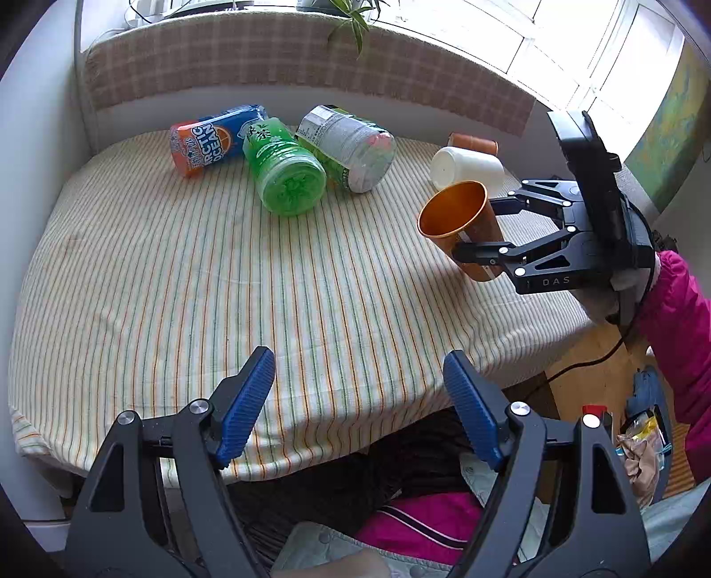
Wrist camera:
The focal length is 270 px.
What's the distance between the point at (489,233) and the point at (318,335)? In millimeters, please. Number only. 154
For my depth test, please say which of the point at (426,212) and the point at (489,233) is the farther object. point at (426,212)
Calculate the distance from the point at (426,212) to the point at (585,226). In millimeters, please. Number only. 143
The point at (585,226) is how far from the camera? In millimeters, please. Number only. 142
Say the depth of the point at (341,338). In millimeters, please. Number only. 206
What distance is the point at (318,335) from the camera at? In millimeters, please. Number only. 202
